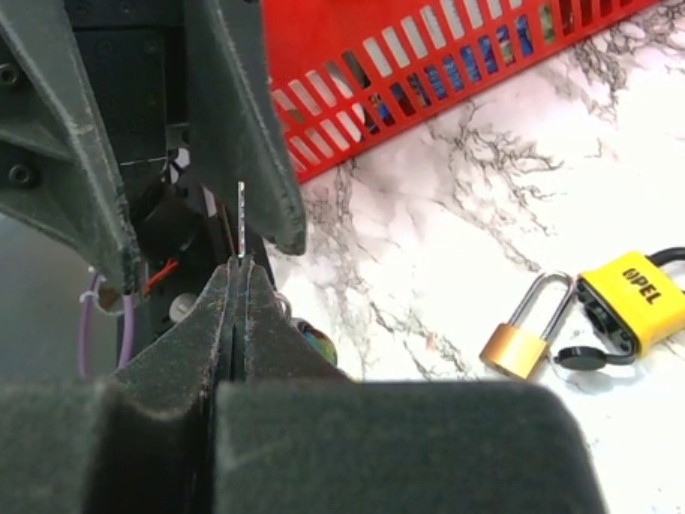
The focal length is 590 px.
To reach the yellow OPEL padlock at (633, 304) starting at the small brass padlock at (513, 351), which would be the wrong way to move in the image, right or left?
A: left
B: right
Answer: A
To place a cup beside the small brass padlock at (513, 351) on the side away from the yellow OPEL padlock at (633, 304), should it go right or left of the small brass padlock at (513, 351) in the image?
A: left
B: right
Answer: A
